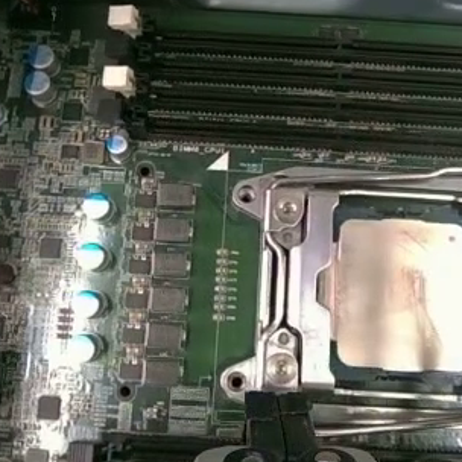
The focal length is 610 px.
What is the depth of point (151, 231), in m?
0.18
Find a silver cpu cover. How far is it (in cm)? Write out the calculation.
Pixel: (391, 294)
Opposite edges: (395, 402), (409, 173)
Size in pixels = sqrt((409 - 395)^2 + (402 - 173)^2) = 229 px
Real size ≈ 6.8 cm
Distance = focal length * real size / size in pixels = 610 * 6.8 / 229 = 18.1 cm
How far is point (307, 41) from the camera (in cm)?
19.6
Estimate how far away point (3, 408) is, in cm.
17.3
